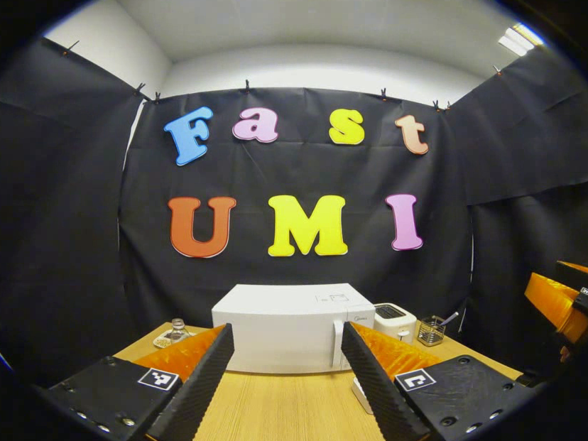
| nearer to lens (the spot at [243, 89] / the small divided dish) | Small divided dish not found |
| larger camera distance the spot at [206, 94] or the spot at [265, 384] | The spot at [206, 94] |
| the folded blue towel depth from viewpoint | Folded blue towel not found |
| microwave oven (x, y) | [293, 326] |
